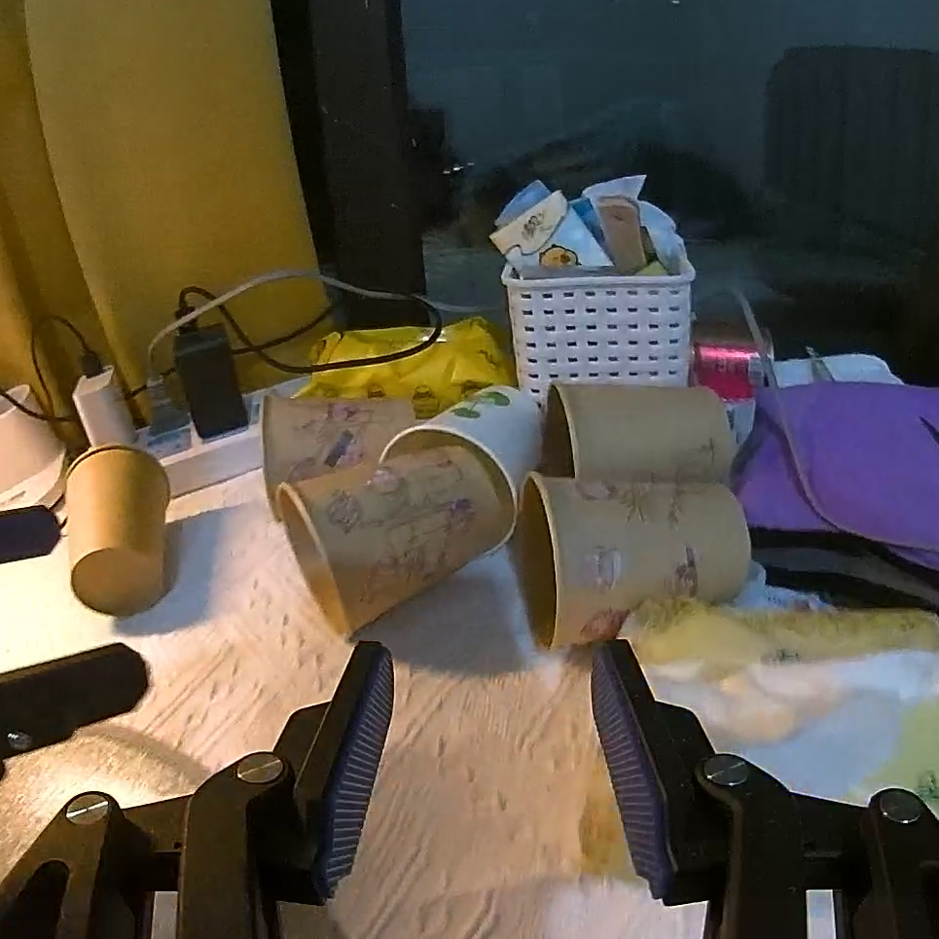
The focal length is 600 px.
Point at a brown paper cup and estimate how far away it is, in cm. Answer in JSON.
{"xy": [372, 535], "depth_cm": 23.3}
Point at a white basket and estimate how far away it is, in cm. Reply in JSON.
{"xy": [594, 325], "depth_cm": 30.5}
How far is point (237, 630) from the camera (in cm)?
27.1
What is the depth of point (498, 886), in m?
0.17
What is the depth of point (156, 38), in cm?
23.3
